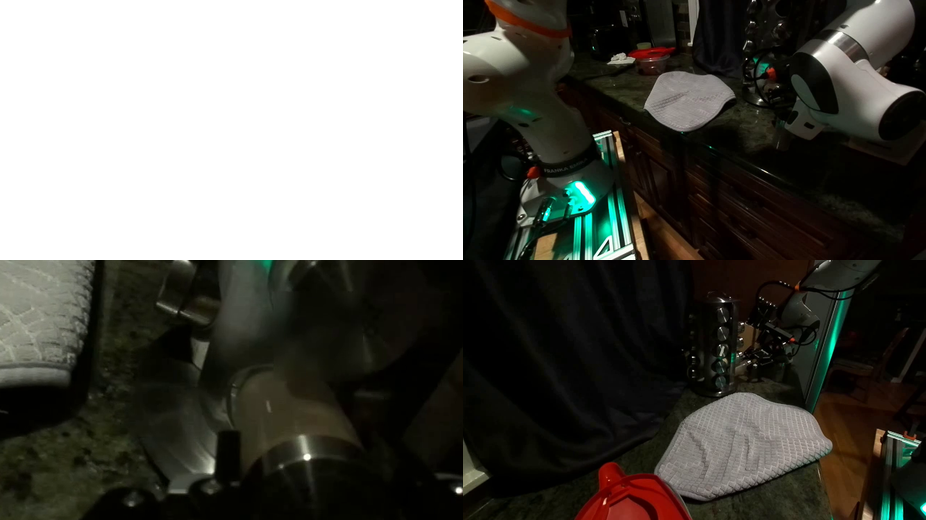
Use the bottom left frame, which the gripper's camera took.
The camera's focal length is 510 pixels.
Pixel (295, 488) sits 136 mm from the camera.
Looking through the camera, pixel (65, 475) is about 241 mm away.
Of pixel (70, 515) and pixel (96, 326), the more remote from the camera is pixel (96, 326).
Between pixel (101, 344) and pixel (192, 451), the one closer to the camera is pixel (192, 451).
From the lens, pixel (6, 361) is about 243 mm away.
